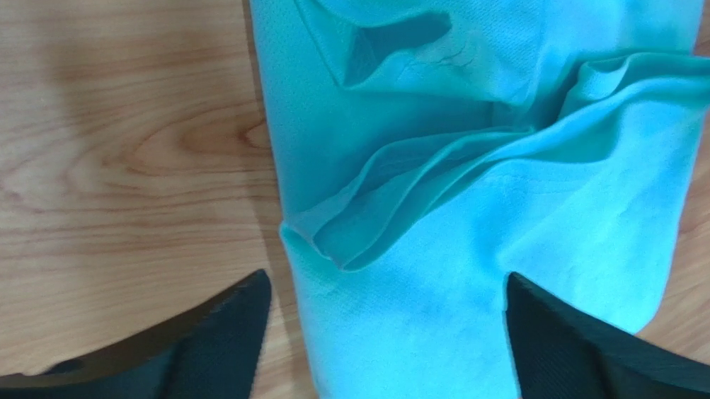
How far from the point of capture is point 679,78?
207 mm

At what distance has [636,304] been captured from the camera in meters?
0.271

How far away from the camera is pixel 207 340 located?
0.319 feet

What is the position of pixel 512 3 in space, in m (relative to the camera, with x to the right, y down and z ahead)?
(0.057, -0.070, 0.164)

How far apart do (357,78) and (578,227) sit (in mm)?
144

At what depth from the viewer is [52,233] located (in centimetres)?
15.3

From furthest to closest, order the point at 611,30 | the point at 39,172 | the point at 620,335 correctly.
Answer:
the point at 611,30 → the point at 39,172 → the point at 620,335

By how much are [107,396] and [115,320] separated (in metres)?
0.121

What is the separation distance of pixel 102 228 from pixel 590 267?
0.234 meters

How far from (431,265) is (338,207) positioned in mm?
53

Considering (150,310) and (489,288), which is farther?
(489,288)

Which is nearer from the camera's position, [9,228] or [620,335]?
[620,335]

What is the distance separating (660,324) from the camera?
0.334 m

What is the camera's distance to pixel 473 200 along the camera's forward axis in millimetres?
188

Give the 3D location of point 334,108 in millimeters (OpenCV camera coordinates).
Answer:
(-7, -32, 164)

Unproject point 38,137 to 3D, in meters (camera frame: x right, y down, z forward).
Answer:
(-0.093, -0.018, 0.143)

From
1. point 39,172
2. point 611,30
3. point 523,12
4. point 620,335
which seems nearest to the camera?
point 620,335

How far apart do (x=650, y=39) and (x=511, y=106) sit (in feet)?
0.281

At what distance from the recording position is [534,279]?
22.6 centimetres

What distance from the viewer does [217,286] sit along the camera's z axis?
0.182m

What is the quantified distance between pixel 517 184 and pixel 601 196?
6.5 cm

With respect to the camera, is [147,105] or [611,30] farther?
[611,30]

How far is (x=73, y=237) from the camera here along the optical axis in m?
0.156
